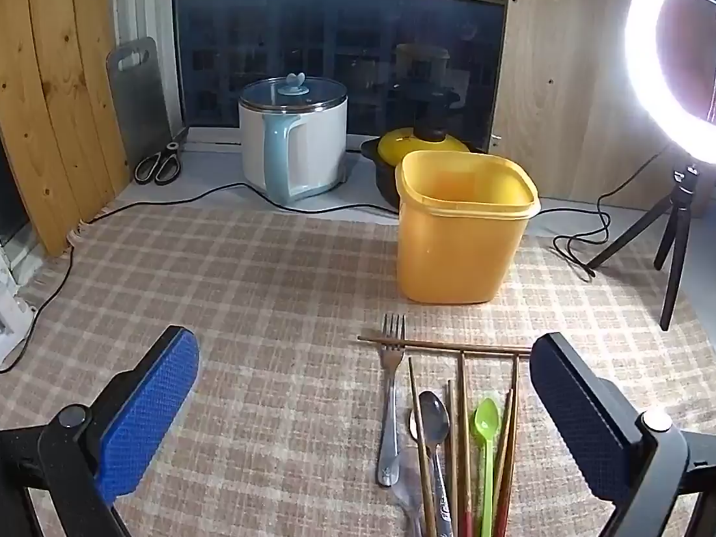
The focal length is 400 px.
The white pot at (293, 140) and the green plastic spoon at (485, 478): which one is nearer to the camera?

the green plastic spoon

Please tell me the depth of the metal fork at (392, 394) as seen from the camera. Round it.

37 cm

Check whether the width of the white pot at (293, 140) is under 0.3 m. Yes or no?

yes

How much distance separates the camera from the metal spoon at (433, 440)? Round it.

32 cm

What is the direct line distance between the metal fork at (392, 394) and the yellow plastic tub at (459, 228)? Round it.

17 cm

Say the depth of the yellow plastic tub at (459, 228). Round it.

37 cm

